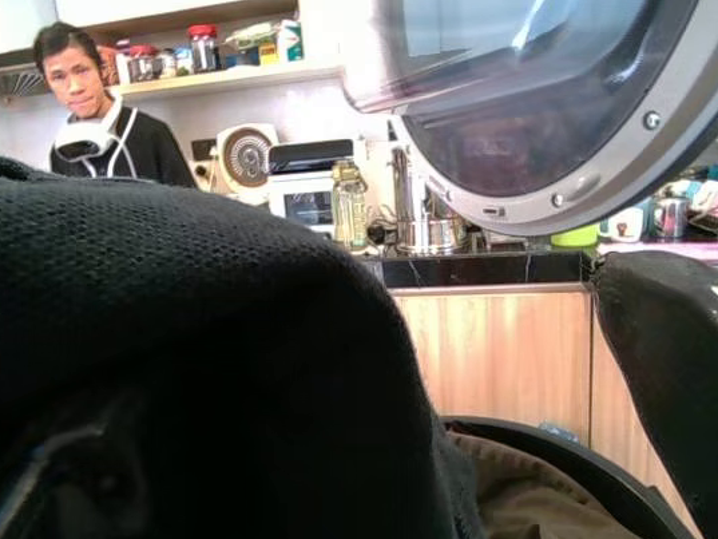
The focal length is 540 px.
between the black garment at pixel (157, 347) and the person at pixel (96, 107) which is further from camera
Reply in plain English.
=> Out of the black garment at pixel (157, 347) and the person at pixel (96, 107), the one further from the camera is the person.
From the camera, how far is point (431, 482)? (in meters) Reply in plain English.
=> The distance between the camera and point (431, 482) comes out to 0.079 m.
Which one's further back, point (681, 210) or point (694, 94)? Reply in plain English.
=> Measured from the camera, the farther of point (681, 210) and point (694, 94) is point (681, 210).
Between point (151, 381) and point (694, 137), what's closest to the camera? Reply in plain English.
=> Between point (151, 381) and point (694, 137), the one closer to the camera is point (151, 381).
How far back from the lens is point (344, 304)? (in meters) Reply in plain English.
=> Point (344, 304) sits 0.071 m from the camera.
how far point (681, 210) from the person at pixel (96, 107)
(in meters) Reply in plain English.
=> Point (681, 210) and the person at pixel (96, 107) sit about 1.504 m from each other.
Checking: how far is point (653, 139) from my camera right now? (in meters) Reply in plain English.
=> Point (653, 139) lies at roughly 0.323 m from the camera.
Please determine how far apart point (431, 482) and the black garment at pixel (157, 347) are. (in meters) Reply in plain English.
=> The vector from point (431, 482) to the black garment at pixel (157, 347) has a length of 0.043 m.
